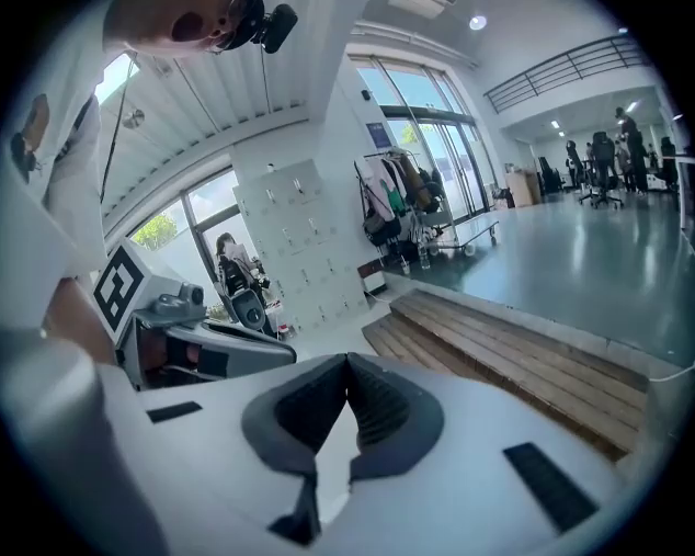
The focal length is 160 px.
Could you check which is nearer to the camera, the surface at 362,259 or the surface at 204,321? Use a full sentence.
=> For the surface at 362,259 versus the surface at 204,321, closer to the camera is the surface at 204,321.
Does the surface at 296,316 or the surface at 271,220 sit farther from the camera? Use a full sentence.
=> In this photo, of the surface at 296,316 and the surface at 271,220, the more distant one is the surface at 296,316.
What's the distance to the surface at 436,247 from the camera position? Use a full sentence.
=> Seen from the camera, the surface at 436,247 lies at a depth of 5.8ft.
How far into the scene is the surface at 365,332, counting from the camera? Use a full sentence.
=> The distance between the lens and the surface at 365,332 is 4.8ft.
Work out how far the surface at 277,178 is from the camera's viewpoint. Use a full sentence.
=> In this image, the depth of the surface at 277,178 is roughly 4.9ft.
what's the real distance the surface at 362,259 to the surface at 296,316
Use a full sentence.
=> distance from the surface at 362,259 to the surface at 296,316 is roughly 3.9ft
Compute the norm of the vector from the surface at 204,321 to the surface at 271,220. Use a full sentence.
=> Between the surface at 204,321 and the surface at 271,220, the distance is 5.5ft.
